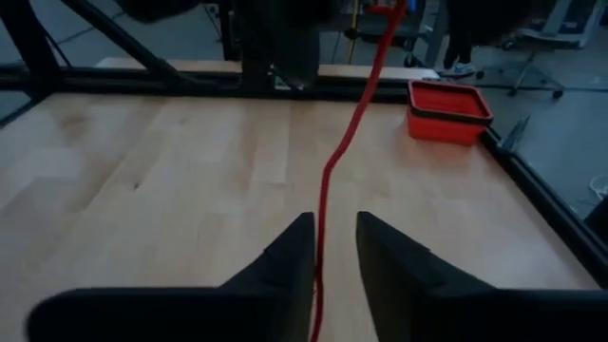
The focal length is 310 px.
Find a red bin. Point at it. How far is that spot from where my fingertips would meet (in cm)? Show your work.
Where the fingertips would meet: pixel (336, 224), depth ≈ 10.9 cm
Red bin: pixel (450, 117), depth ≈ 43.1 cm
Ahead = object depth - fingertip depth = 43.1 - 10.9 = 32.2 cm
Right of the fingertips ≈ 19.2 cm
Down from the fingertips ≈ -9.6 cm
Total distance = sqrt(ahead^2 + right^2 + down^2) = sqrt(32.2^2 + 19.2^2 + (-9.6)^2) = 38.7 cm
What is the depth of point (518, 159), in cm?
40.7
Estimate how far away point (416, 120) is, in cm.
44.8
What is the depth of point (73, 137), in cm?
43.0
